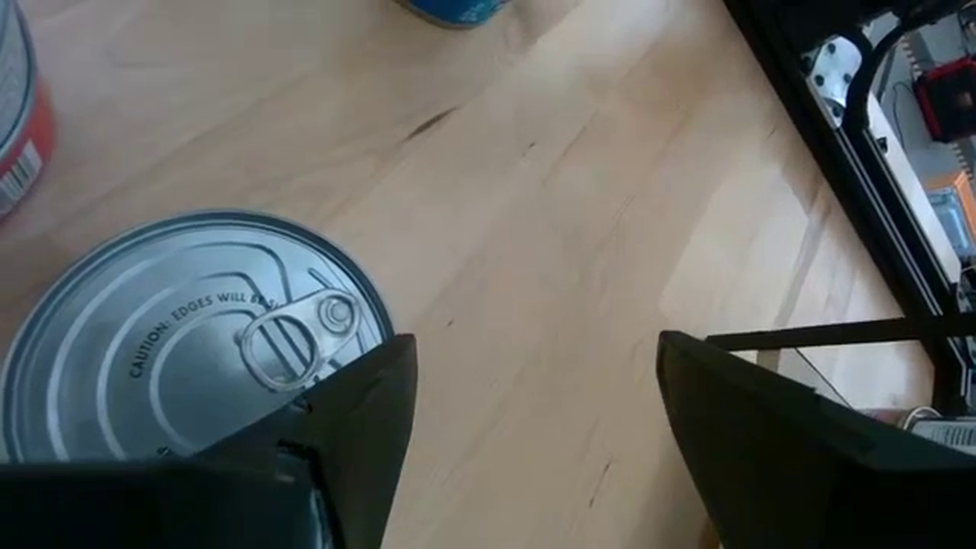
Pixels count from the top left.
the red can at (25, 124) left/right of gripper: left
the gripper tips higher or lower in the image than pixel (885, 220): lower
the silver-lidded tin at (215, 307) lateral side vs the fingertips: left
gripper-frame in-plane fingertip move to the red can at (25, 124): left by 11.1 cm and up by 4.9 cm
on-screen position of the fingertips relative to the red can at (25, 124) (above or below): below
